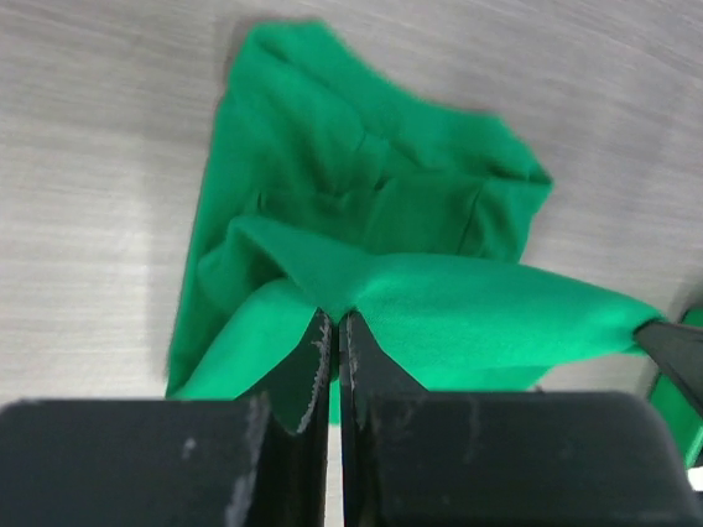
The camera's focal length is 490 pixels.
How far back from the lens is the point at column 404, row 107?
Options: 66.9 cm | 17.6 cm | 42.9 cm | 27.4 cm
27.4 cm
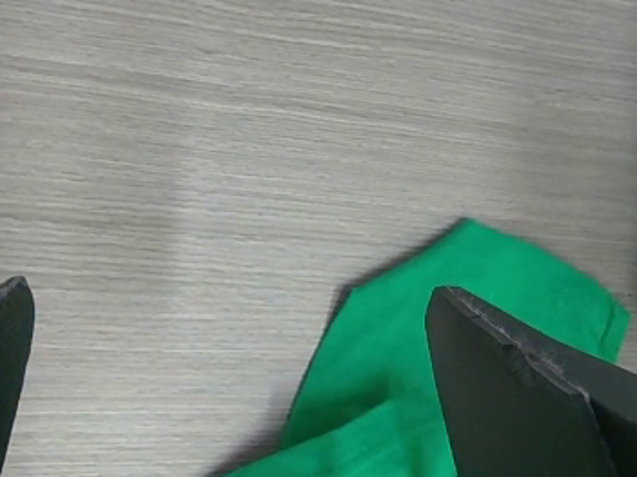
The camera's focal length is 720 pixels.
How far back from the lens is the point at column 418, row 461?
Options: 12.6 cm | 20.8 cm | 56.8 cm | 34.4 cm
34.4 cm
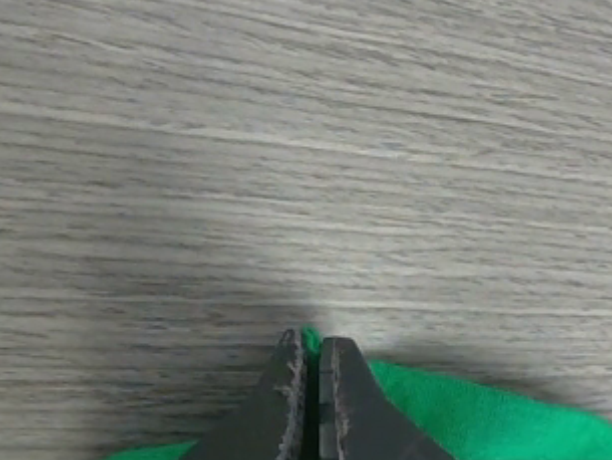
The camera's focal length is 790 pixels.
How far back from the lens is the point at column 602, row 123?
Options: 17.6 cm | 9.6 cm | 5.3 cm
17.6 cm
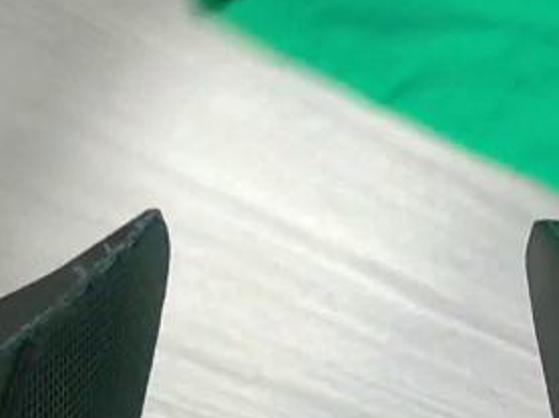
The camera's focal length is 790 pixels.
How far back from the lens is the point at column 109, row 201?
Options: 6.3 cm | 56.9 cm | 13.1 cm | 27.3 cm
27.3 cm
